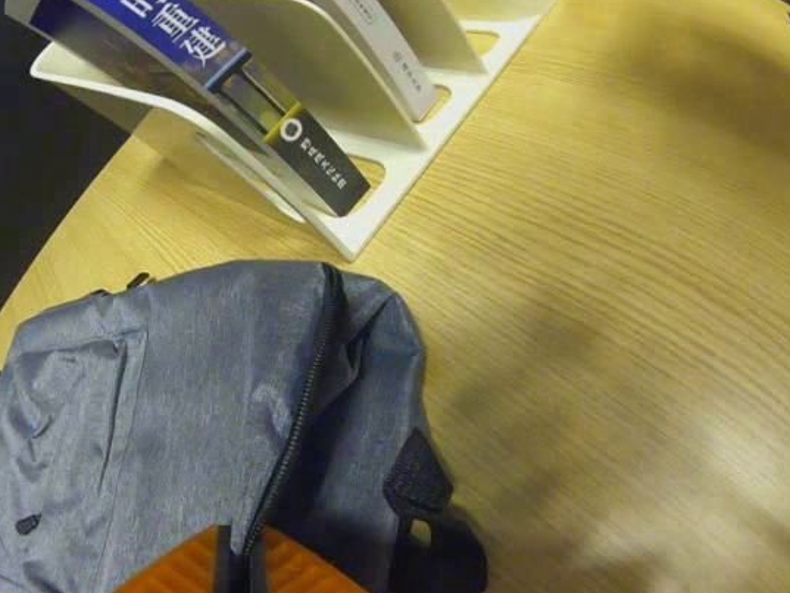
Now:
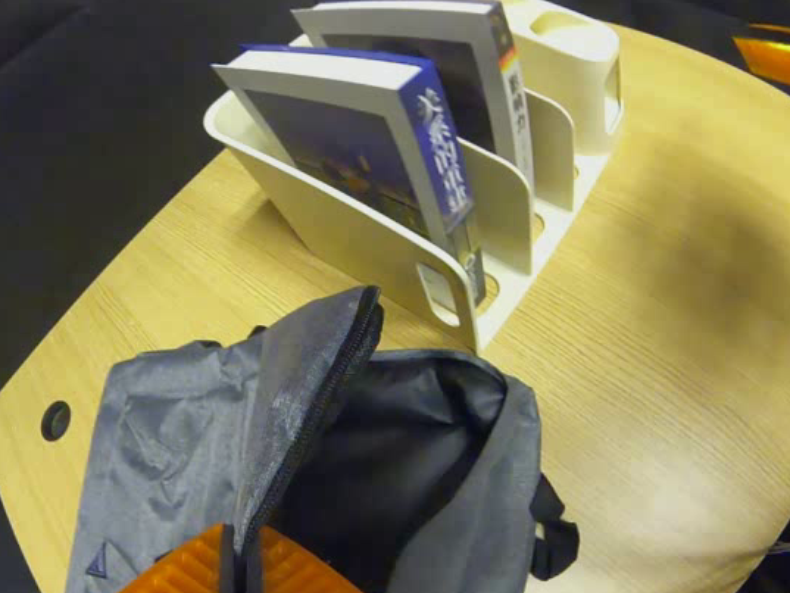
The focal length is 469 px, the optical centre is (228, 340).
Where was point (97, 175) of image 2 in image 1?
[13, 147]
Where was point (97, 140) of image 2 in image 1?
[5, 113]
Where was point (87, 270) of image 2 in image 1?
[26, 241]
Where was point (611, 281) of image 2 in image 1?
[547, 143]
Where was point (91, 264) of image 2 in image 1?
[29, 235]
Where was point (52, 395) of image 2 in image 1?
out of view
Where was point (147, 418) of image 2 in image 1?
[26, 375]
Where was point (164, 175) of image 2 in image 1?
[86, 139]
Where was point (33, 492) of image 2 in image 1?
out of view
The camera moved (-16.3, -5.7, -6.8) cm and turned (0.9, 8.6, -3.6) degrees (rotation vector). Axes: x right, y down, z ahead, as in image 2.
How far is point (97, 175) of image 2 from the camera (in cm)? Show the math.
Match in image 1: (13, 147)
Lens distortion: too large to triangulate
Estimated depth ≈ 52.7 cm
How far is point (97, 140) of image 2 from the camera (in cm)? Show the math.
Match in image 1: (5, 113)
Lens distortion: too large to triangulate
Estimated depth ≈ 49.1 cm
